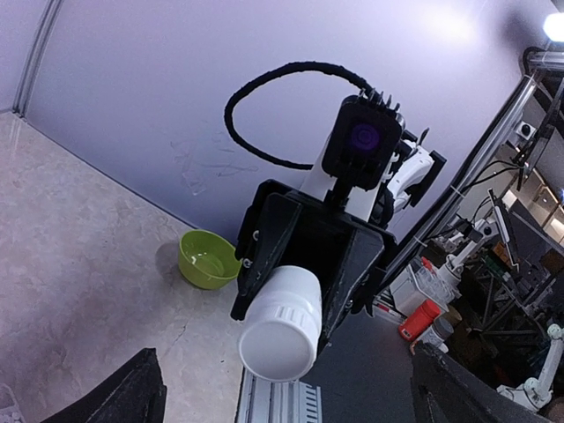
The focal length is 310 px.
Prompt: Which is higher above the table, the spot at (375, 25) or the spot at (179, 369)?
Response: The spot at (375, 25).

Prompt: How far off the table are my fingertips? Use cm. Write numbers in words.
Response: Twenty-seven centimetres.

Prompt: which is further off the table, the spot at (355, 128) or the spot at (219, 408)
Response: The spot at (355, 128).

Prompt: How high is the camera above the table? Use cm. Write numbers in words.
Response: Thirty-four centimetres.

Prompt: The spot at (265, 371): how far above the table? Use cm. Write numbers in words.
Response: Twenty-six centimetres.

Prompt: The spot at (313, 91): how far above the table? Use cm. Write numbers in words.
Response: Thirty-four centimetres.

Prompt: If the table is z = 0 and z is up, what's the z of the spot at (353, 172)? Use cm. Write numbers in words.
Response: Thirty-two centimetres.

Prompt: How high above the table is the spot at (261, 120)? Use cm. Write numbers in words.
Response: Twenty-four centimetres.

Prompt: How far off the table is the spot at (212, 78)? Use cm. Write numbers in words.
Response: Twenty-six centimetres.

